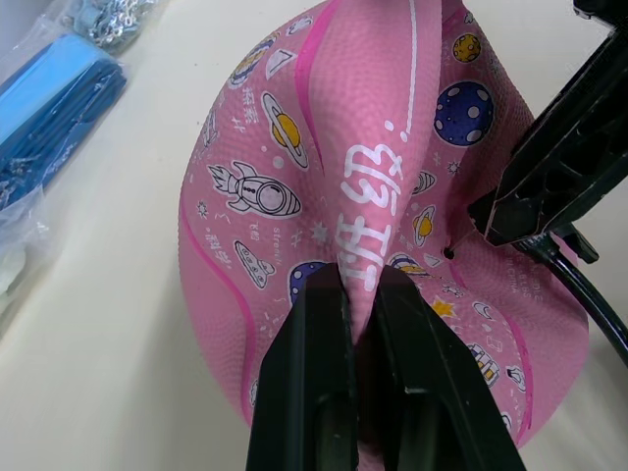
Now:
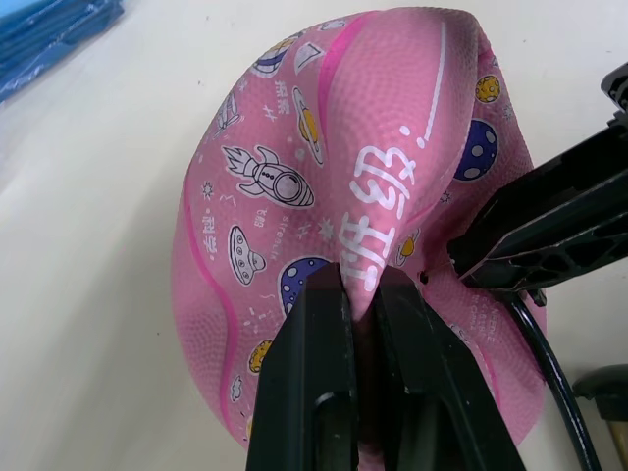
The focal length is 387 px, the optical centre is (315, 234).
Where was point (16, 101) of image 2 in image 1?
[56, 182]
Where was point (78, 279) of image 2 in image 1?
[129, 322]
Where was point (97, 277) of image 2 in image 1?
[144, 317]
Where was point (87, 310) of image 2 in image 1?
[141, 348]
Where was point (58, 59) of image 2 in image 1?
[82, 137]
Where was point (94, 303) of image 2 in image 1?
[145, 341]
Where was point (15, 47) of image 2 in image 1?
[46, 137]
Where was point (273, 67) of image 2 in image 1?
moved
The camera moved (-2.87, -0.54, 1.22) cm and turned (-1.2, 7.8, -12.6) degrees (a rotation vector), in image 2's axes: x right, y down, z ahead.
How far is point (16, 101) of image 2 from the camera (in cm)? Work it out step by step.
Match in image 1: (56, 182)
Lens distortion: too large to triangulate
Depth: about 32.0 cm
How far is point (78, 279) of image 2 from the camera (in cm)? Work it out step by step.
Match in image 1: (129, 322)
Lens distortion: small
Corrected for the turn = (129, 322) rotated by (1.2, -7.8, 12.6) degrees = (45, 268)
Disparity in x = 45 - 78 = -33 px
Pixels from centre = 45 - 315 = -270 px
Depth = (focal length * move right - pixels from centre * move ahead) / disparity = (387 * (-2.87) - (-270) * 1.22) / (-33) = (-1110.69 - (-329.4)) / (-33) = -781.29 / (-33) = 23.7 cm
